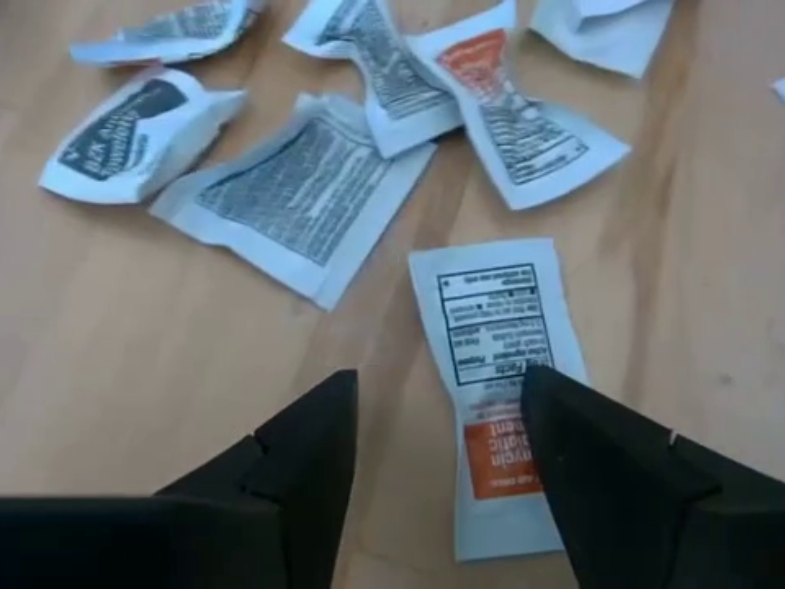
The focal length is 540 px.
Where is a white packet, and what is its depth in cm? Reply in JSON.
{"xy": [489, 292], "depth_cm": 12.0}
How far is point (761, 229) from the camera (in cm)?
11.7
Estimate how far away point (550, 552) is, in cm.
10.0
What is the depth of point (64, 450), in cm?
12.2
